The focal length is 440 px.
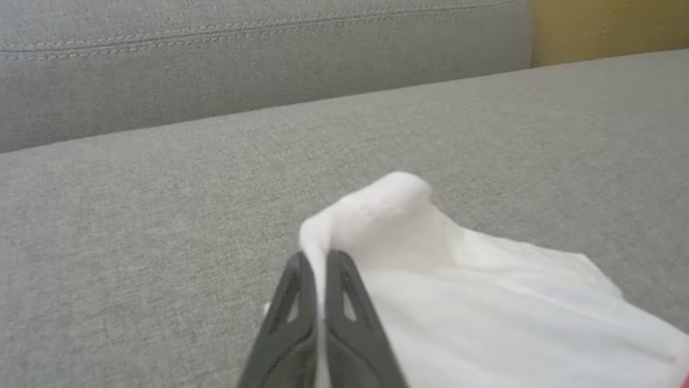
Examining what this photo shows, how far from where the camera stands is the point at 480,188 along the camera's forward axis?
185 mm

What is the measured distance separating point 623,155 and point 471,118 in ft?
0.237

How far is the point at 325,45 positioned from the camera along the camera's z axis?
37.3 centimetres

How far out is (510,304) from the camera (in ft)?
0.446

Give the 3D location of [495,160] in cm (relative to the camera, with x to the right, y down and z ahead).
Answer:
(6.7, -1.5, 20.2)

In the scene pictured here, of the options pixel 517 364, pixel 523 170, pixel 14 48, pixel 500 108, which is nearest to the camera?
pixel 517 364

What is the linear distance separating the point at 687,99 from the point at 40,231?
344mm

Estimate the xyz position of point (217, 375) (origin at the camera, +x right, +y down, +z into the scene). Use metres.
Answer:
(-0.034, 0.049, 0.115)

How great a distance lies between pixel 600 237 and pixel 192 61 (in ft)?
0.942

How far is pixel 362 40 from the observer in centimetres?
38.8

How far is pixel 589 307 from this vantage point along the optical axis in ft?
0.446

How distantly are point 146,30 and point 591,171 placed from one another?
0.971 feet

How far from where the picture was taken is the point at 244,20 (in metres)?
0.344

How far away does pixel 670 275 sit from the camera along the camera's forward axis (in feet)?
0.526

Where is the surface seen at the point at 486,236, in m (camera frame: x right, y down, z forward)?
(0.051, 0.015, 0.161)

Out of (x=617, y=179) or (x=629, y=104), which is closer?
(x=617, y=179)

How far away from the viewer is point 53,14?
30.0cm

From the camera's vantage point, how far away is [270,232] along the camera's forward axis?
155mm

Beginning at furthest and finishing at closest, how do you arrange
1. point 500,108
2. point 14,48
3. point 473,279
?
point 14,48
point 500,108
point 473,279

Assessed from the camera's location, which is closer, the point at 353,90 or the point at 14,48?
the point at 14,48

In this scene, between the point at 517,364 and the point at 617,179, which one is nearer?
the point at 517,364

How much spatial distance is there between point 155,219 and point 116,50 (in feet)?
0.685

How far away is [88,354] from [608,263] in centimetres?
17.3
